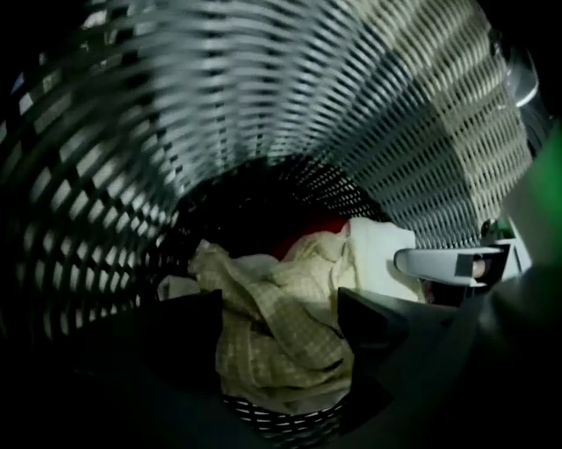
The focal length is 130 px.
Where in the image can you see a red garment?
(327,225)

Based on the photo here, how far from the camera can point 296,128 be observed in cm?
11.6

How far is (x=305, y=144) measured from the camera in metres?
0.15

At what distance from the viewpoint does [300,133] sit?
127mm

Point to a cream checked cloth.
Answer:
(262, 295)
